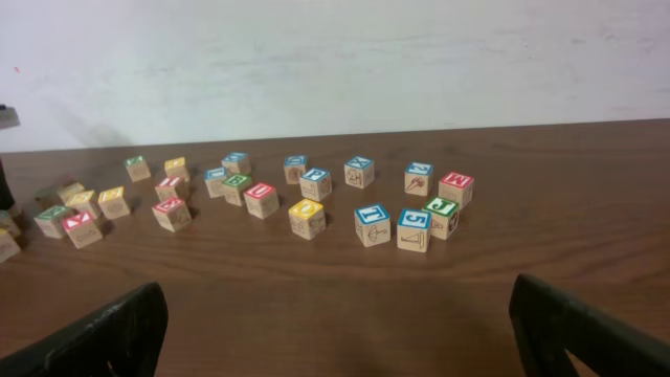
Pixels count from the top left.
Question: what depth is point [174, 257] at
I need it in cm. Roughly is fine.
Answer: It's 38 centimetres away.

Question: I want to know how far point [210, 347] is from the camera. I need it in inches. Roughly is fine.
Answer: 11 inches from the camera.

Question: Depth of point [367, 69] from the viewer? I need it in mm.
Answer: It's roughly 565 millimetres from the lens.

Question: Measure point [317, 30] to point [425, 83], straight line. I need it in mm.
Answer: Estimated: 196 millimetres.

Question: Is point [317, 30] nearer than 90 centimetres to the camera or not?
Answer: Yes

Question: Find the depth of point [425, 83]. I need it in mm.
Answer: Estimated at 565 millimetres.

